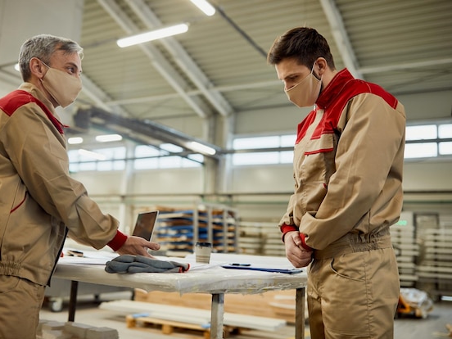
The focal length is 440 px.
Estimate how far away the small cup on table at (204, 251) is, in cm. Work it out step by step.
Endpoints: (203, 242), (203, 263)
True size ≈ 13.6 cm
Size in pixels = 263 - 242 = 21 px
Depth = focal length * true size / size in pixels = 440 * 13.6 / 21 = 285.0 cm
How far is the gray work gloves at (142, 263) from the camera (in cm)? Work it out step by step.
Endpoints: (105, 264), (188, 264)
True size ≈ 35.7 cm
Size in pixels = 188 - 105 = 83 px
Depth = focal length * true size / size in pixels = 440 * 35.7 / 83 = 189.3 cm
